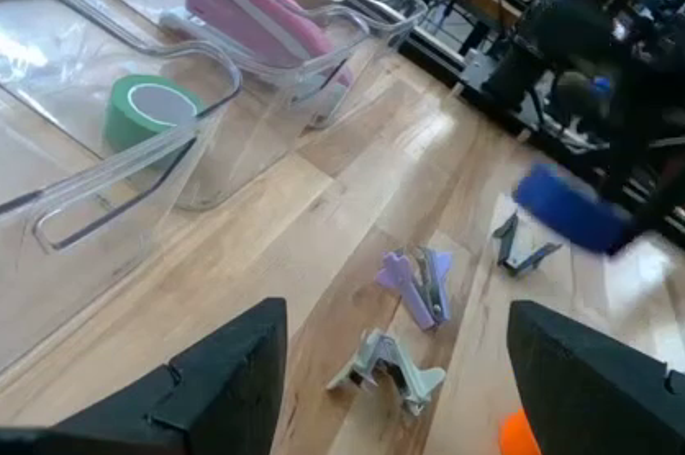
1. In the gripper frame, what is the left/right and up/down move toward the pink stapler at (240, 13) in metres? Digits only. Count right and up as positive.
-0.103, 0.082
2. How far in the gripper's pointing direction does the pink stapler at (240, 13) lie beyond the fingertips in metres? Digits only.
0.373
